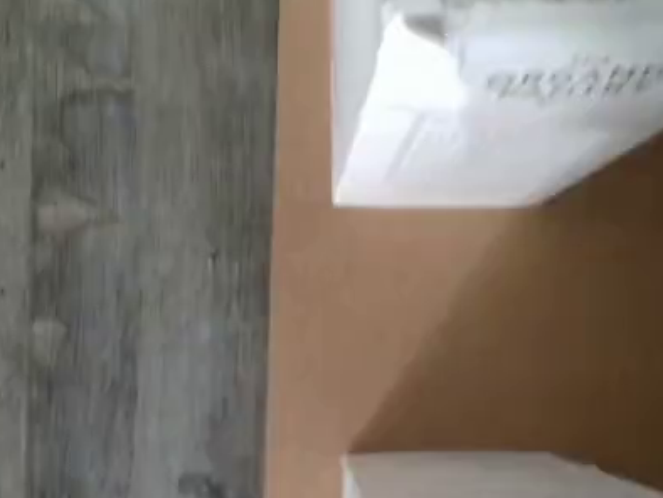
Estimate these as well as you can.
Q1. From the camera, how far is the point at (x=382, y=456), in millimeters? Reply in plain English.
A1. Seen from the camera, the point at (x=382, y=456) lies at a depth of 301 mm.

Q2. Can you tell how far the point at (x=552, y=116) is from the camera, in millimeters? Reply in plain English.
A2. The point at (x=552, y=116) has a depth from the camera of 183 mm.

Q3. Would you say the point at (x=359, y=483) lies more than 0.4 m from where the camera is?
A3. nope

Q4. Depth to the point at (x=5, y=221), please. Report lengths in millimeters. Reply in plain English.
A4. The z-distance from the camera to the point at (x=5, y=221) is 387 mm.

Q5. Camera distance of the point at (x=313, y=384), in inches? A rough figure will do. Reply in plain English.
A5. In this image, the depth of the point at (x=313, y=384) is roughly 13 in.

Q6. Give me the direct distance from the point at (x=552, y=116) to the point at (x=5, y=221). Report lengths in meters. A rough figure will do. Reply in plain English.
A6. The actual distance between the point at (x=552, y=116) and the point at (x=5, y=221) is close to 0.26 m.

